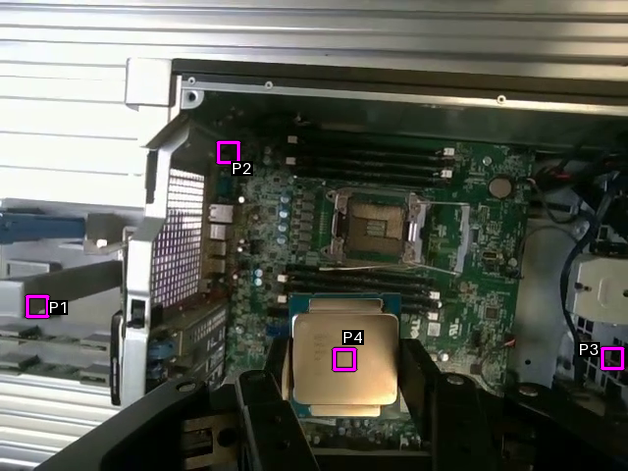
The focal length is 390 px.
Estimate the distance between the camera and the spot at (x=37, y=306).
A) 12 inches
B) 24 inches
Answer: A)
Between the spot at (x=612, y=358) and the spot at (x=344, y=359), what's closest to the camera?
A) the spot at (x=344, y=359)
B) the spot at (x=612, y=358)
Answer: A)
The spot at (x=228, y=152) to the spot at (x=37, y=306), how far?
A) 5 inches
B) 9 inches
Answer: B)
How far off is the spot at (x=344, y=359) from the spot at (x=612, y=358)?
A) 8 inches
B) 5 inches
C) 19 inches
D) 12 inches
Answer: D)
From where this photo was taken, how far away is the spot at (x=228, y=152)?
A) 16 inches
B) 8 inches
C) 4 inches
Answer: A)
